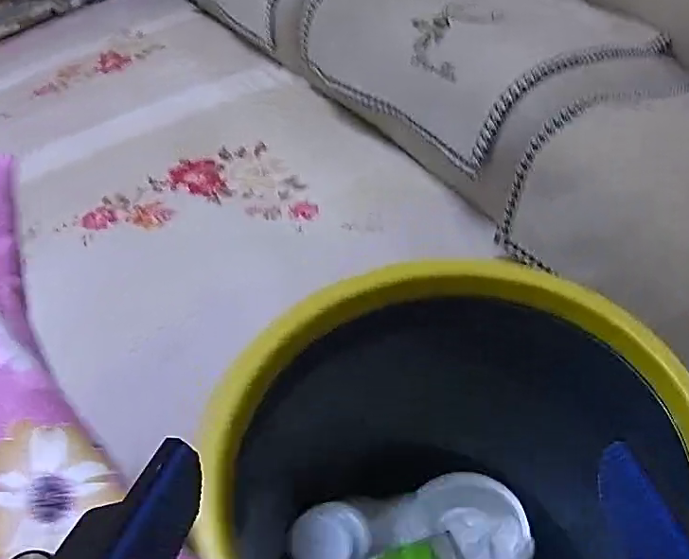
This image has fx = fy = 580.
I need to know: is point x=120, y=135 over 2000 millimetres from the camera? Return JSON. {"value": false}
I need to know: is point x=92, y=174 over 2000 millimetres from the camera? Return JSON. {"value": false}
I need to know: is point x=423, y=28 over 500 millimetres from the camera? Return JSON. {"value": true}
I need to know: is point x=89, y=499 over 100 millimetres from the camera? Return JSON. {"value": true}
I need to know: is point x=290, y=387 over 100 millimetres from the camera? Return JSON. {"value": true}
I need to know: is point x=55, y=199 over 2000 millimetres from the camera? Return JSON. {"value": false}
